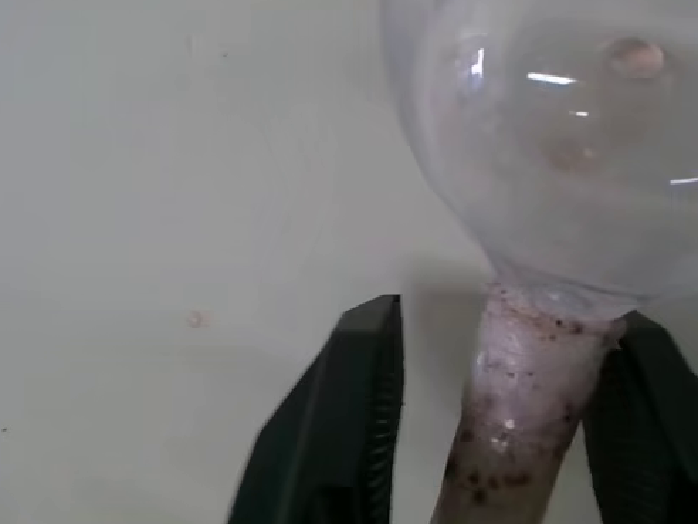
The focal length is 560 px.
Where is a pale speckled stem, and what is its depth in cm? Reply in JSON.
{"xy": [532, 384], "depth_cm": 7.2}
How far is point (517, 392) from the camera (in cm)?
7.3
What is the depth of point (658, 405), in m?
0.069
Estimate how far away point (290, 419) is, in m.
0.068
